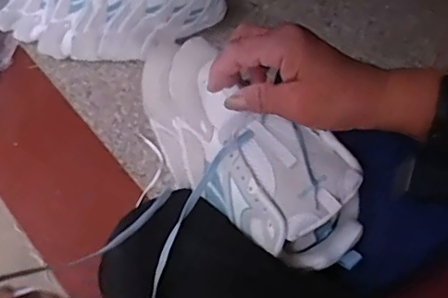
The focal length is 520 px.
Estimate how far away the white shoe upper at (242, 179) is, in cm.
48.7
